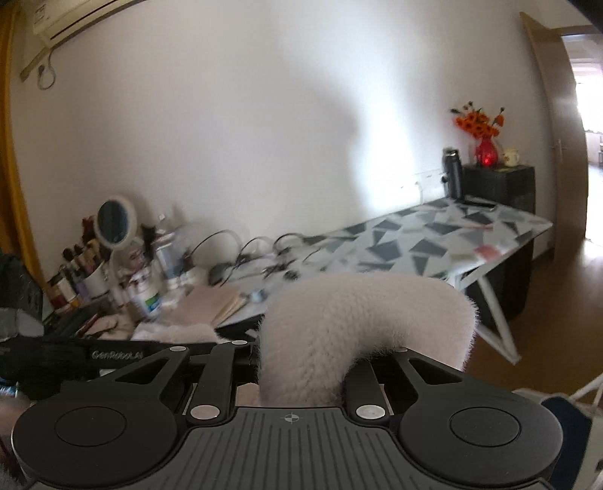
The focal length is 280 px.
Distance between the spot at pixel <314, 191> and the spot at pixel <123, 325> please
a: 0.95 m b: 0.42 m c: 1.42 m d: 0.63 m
a: 0.95 m
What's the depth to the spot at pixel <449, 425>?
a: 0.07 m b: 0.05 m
b: 0.05 m
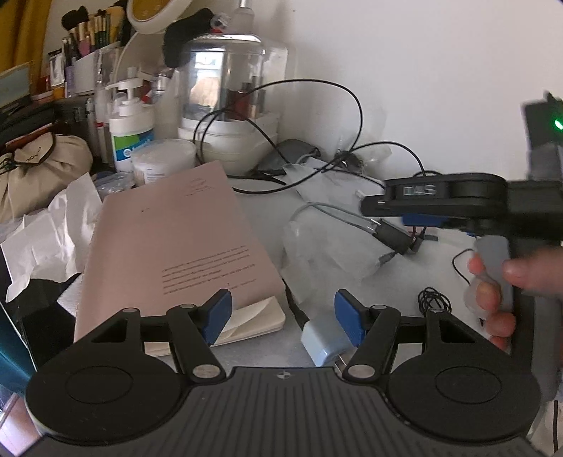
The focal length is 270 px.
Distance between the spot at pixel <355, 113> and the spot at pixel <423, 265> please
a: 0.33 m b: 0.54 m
a: 0.33 m
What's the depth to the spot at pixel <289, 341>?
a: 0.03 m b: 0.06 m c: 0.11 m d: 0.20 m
d: 0.20 m
